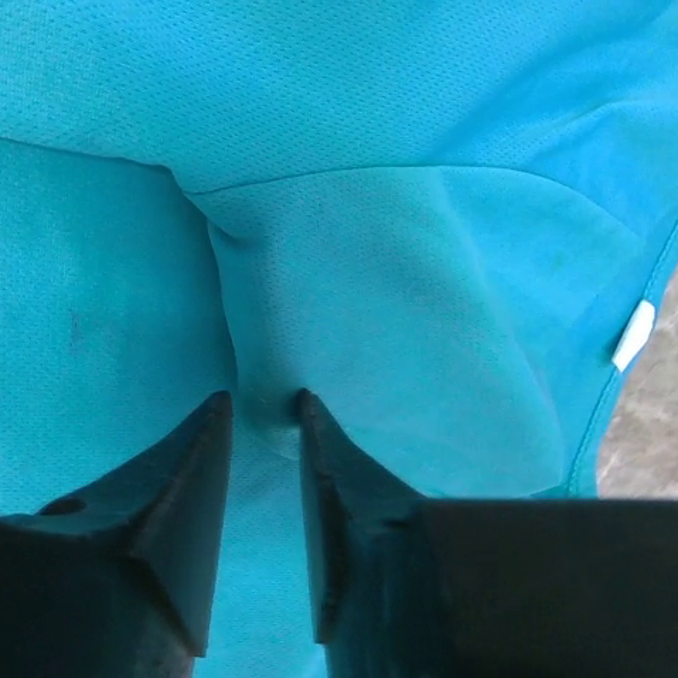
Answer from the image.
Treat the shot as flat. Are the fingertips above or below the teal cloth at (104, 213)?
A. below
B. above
A
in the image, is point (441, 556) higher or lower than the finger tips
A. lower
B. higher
A
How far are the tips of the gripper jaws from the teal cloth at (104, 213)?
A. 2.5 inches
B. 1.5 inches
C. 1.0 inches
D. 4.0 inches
A
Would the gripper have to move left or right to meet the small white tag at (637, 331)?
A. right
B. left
A
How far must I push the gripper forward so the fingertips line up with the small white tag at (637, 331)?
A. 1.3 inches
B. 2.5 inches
B
